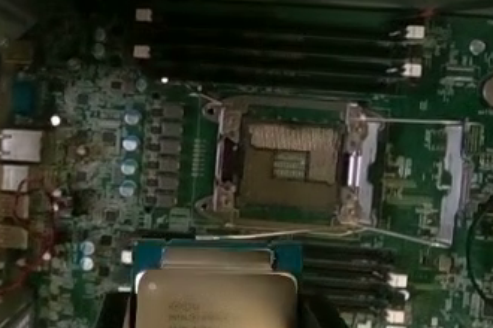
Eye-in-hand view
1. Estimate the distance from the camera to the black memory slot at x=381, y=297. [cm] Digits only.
33.3
